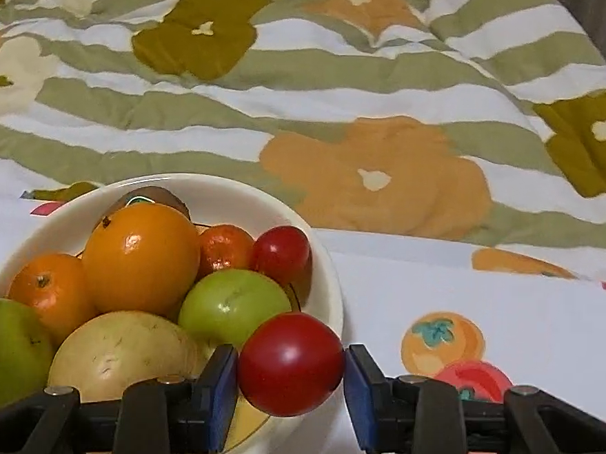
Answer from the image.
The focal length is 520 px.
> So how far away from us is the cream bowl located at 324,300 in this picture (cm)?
25.1 cm
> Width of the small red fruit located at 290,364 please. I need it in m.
0.029 m
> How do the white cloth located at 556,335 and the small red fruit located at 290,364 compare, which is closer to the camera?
the small red fruit
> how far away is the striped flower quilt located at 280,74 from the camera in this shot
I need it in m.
0.729 m
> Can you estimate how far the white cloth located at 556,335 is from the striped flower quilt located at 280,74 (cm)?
57.6 cm
